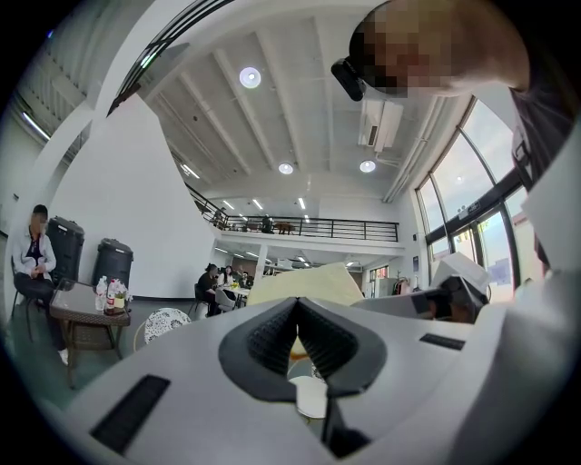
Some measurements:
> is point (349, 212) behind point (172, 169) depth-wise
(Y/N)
Y
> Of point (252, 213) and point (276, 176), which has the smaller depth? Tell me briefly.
Point (276, 176), by the look of it.
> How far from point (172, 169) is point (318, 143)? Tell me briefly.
4.81 meters
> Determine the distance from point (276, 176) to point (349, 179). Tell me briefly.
Looks like 3.39 meters.
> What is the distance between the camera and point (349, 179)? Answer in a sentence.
Point (349, 179) sits about 5.60 meters away.
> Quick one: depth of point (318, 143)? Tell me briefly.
Roughly 4.69 meters from the viewpoint.
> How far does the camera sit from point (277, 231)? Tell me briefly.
Estimated at 6.09 meters.
